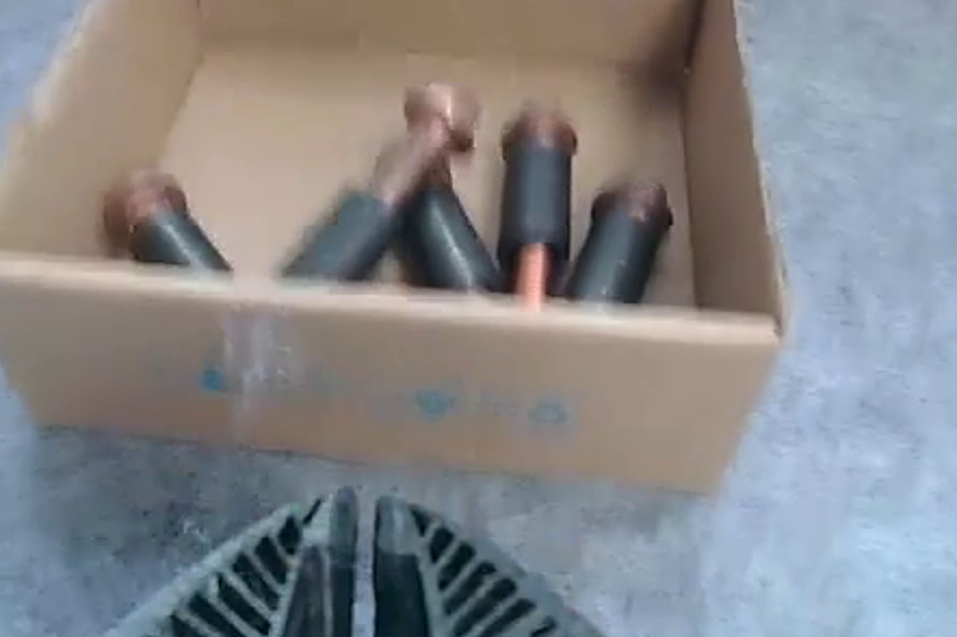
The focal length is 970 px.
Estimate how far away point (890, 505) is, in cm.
20.8
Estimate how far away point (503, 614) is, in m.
0.101
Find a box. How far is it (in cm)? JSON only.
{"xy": [256, 35], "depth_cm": 30.3}
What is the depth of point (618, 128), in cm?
28.5
